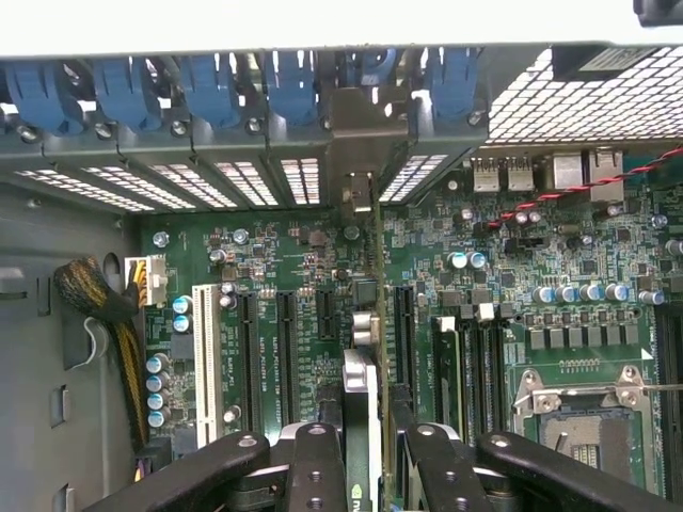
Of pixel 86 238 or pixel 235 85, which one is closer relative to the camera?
pixel 235 85

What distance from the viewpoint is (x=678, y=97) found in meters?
0.144

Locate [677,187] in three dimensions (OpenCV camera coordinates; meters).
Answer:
(0.187, -0.041, 0.231)

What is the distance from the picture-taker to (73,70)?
0.343 ft

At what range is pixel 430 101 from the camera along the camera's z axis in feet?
0.365

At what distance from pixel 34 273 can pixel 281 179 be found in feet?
0.306

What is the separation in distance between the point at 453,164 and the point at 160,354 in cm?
16.9

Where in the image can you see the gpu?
[368, 320]

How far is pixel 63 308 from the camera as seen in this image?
0.163 meters

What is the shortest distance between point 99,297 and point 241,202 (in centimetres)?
7.4

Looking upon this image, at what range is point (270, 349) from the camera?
0.717ft

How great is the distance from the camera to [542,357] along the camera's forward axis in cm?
22.4

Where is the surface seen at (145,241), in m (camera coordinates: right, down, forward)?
(-0.102, -0.010, 0.218)

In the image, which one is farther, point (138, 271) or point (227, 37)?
point (138, 271)

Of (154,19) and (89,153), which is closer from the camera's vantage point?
(154,19)

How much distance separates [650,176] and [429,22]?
0.215 m

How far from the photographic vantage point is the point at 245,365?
0.710ft

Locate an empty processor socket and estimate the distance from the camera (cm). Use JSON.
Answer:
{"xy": [585, 413], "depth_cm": 22.2}

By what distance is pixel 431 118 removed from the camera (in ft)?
0.380
